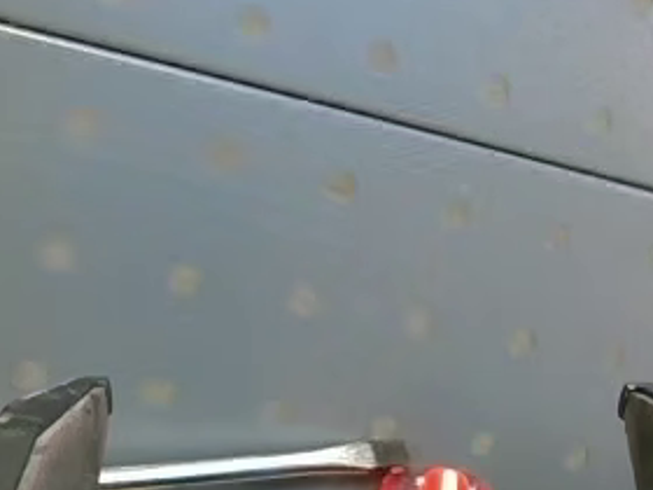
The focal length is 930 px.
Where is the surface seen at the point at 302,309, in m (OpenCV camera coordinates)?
(-0.005, 0.013, 0.186)

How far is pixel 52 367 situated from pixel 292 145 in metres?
0.063

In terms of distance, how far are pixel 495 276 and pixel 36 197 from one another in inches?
3.66

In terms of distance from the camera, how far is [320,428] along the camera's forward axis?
19.3 centimetres

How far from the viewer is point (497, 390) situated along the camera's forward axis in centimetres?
20.2

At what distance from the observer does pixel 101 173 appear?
17.0 centimetres

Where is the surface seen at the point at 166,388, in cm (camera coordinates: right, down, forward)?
(-3.2, 2.9, 18.3)

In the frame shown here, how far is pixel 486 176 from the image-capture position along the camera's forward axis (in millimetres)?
189

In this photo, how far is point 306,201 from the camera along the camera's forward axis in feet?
0.594

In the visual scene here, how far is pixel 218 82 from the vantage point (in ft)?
0.565

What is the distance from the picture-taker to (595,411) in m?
0.210

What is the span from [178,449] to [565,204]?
0.095 m

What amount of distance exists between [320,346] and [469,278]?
0.112 feet

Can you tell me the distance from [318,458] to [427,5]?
9.3 cm

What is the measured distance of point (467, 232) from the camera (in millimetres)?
191

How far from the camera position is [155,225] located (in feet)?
0.574

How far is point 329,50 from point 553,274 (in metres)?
0.067

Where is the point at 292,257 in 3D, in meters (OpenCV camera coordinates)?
(-0.007, 0.003, 0.183)
